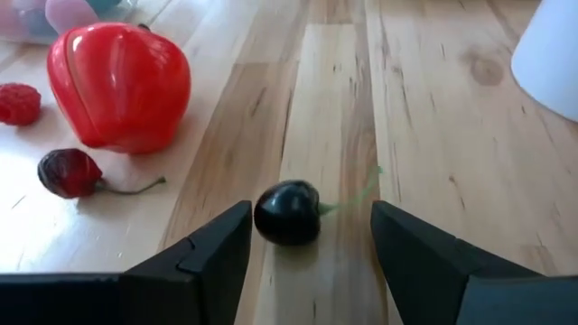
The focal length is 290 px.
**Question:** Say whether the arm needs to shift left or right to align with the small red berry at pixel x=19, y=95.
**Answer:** left

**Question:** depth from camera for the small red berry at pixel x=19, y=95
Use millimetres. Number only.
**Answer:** 167

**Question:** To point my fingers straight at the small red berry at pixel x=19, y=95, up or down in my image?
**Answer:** up

